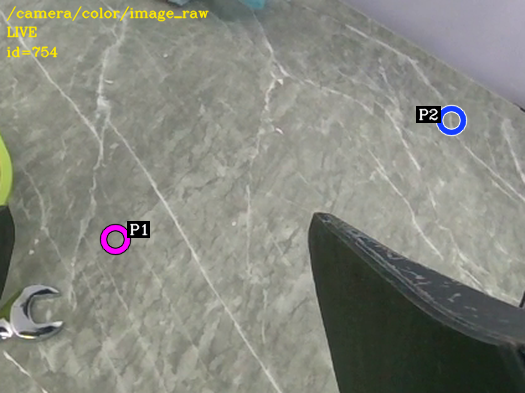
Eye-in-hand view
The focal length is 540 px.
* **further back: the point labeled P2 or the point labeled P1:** the point labeled P2
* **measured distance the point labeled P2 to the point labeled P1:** 42 centimetres
